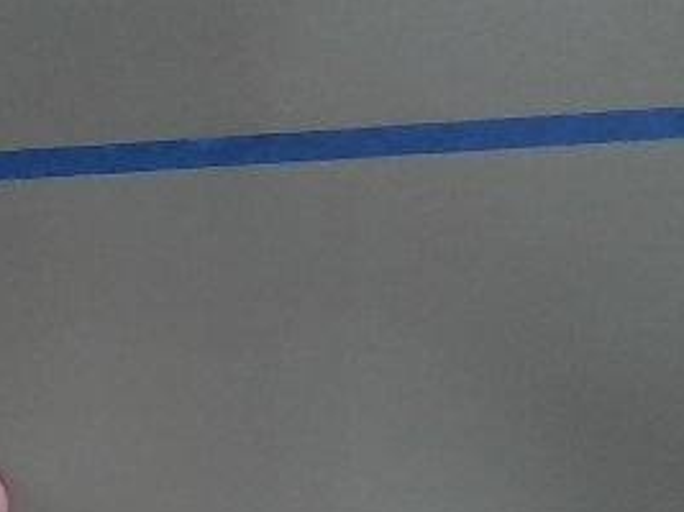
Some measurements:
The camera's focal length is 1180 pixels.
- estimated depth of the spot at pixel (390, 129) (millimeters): 380
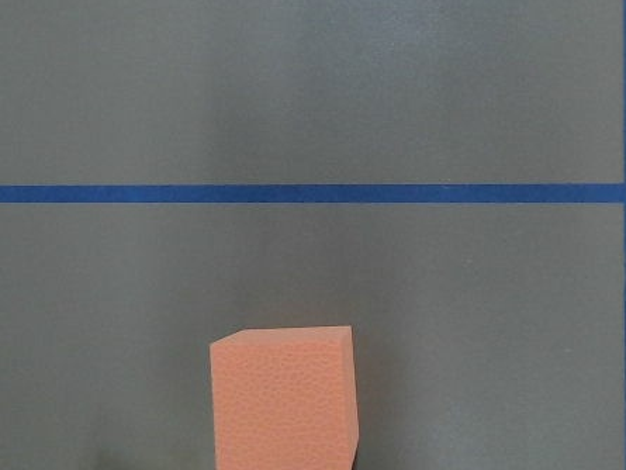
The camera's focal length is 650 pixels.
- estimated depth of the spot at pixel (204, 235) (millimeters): 362
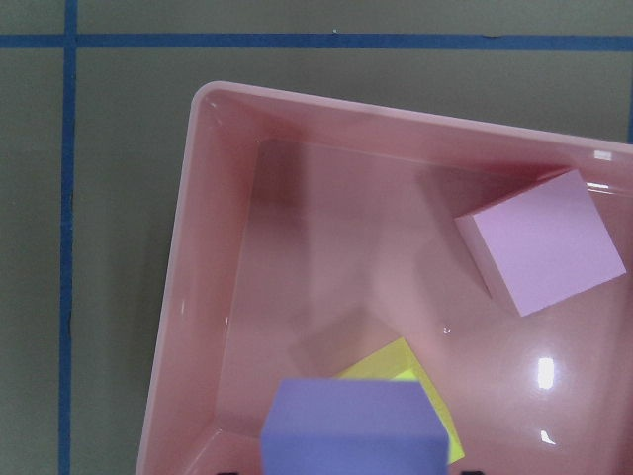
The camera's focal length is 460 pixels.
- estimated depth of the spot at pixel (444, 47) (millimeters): 314
